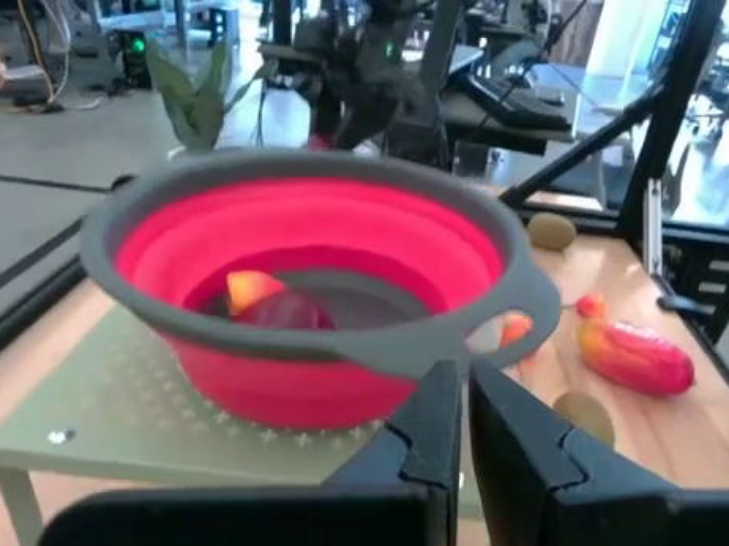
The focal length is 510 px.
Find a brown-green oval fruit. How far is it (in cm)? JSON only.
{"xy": [578, 407], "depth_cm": 42.8}
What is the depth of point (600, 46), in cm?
457.4
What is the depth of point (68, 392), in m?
0.24
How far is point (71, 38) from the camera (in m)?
4.26
